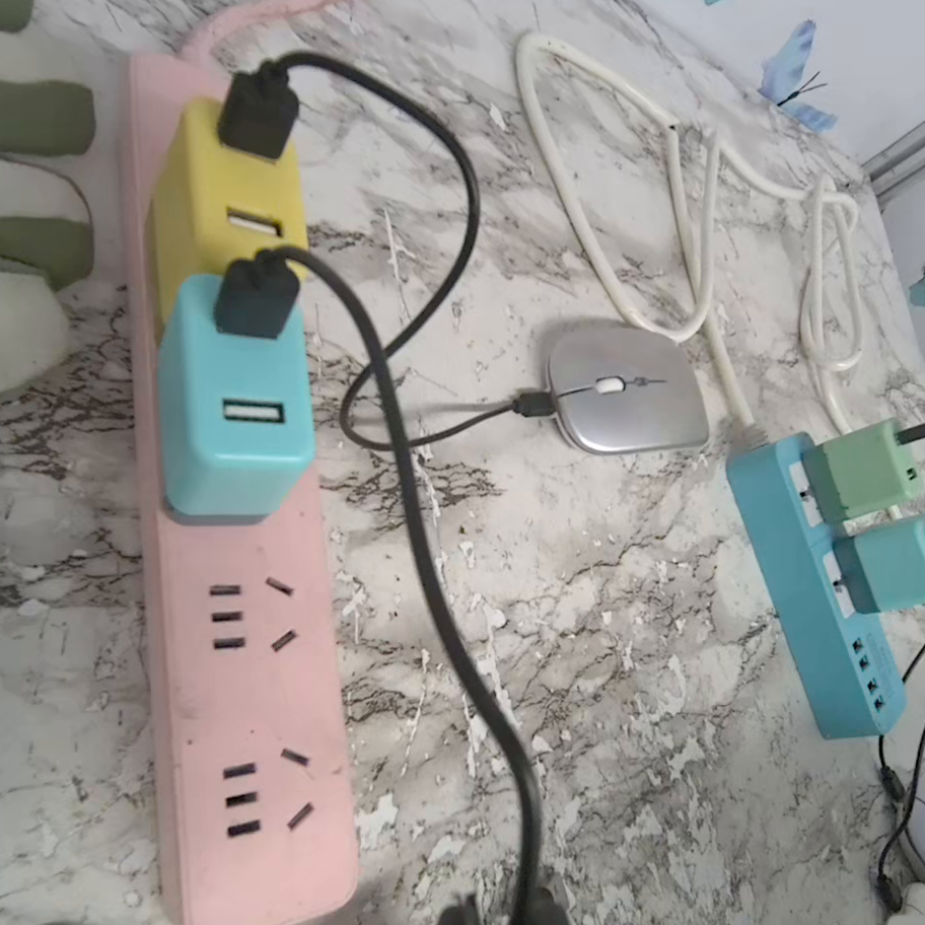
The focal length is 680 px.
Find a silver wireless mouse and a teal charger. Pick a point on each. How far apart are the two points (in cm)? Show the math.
Silver wireless mouse: at (620, 371), depth ≈ 31.3 cm
Teal charger: at (234, 384), depth ≈ 14.0 cm
Offset across the image ≈ 12.2 cm
Depth offset = 31.3 − 14.0 = 17.3 cm
Distance = √(offset across the image² + depth offset²) = √(12.2² + 17.3²) = 21.2 cm
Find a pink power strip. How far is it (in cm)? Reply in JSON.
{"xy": [241, 654], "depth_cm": 17.2}
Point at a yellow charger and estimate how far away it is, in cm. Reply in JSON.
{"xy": [227, 207], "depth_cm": 14.9}
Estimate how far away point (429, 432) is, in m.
0.262
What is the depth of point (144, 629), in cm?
18.6
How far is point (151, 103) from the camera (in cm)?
19.4
